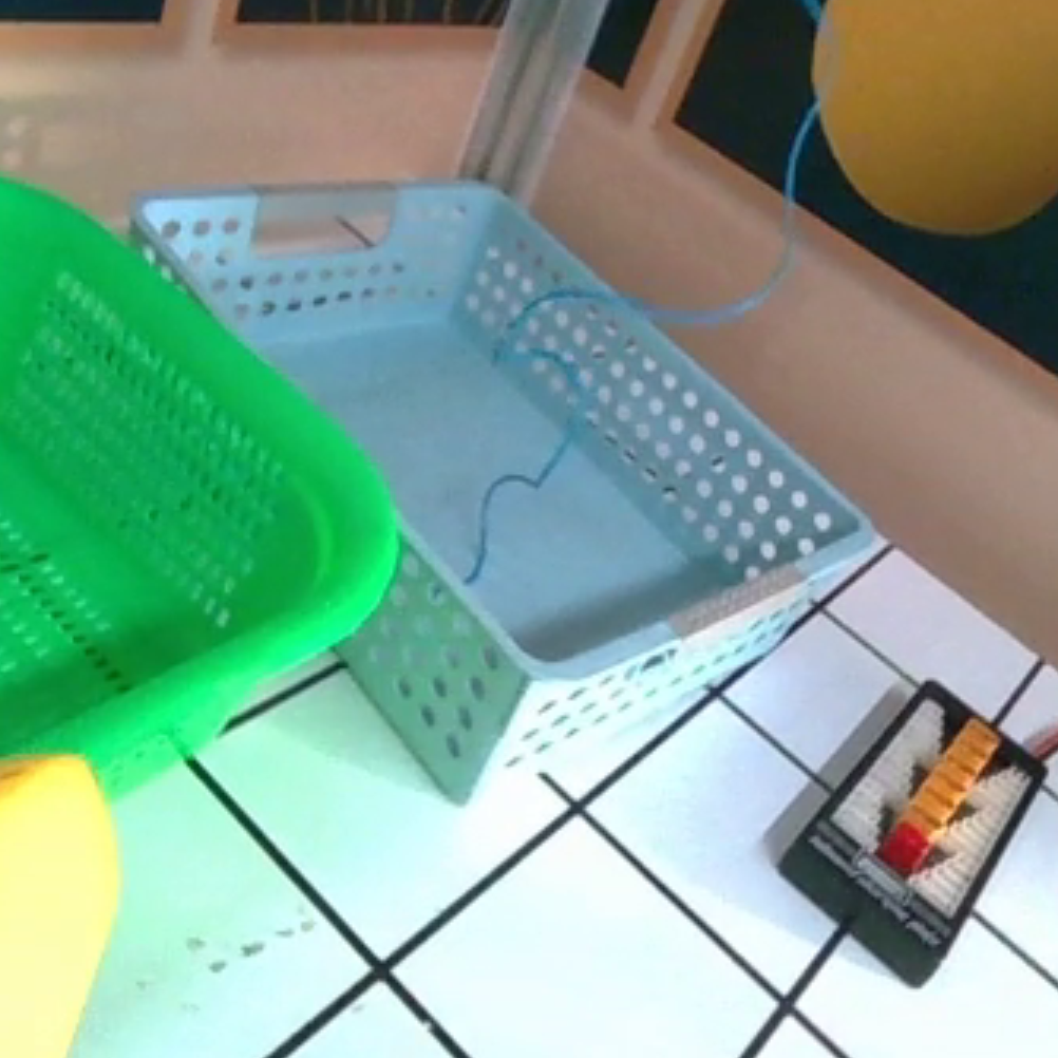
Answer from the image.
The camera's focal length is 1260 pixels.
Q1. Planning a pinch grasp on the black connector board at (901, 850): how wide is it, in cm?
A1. 6 cm

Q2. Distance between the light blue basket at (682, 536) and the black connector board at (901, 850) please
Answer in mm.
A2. 187 mm

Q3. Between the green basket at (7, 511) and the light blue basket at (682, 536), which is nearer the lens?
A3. the green basket

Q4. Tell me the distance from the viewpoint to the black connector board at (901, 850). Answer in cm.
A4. 48 cm

